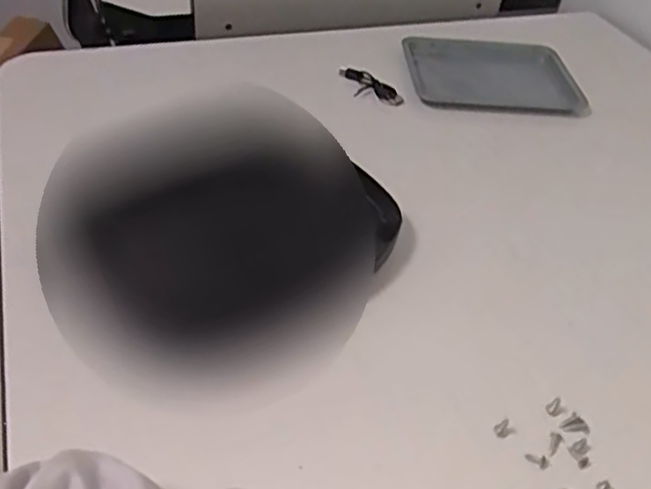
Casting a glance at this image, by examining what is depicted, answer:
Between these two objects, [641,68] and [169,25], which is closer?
[641,68]

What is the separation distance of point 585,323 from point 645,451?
89mm

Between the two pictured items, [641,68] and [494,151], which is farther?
[641,68]

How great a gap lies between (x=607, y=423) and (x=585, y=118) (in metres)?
0.350

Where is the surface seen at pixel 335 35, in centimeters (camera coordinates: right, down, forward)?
(1.1, -22.4, 71.2)

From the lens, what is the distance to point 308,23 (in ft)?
2.375

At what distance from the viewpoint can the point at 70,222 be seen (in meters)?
0.453

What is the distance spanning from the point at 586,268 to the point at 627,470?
0.149 metres

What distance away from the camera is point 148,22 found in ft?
2.456

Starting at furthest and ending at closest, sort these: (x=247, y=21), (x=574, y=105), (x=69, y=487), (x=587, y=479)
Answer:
(x=247, y=21), (x=574, y=105), (x=587, y=479), (x=69, y=487)

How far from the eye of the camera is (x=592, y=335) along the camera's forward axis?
1.402ft

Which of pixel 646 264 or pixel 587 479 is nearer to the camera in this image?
pixel 587 479

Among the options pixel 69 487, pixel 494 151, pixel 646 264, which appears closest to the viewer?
pixel 69 487

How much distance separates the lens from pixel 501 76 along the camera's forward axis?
2.148ft

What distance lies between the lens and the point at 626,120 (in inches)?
24.83

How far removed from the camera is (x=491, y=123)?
599 mm

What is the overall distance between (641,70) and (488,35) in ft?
0.520

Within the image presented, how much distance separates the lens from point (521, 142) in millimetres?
580

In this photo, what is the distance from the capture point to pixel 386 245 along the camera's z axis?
455 millimetres

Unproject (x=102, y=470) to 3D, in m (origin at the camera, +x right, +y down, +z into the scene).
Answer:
(-0.095, 0.097, 0.283)

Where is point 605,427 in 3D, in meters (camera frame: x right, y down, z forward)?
(0.162, 0.106, 0.382)

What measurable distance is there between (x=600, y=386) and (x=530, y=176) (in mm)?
193

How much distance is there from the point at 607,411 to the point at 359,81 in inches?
14.84
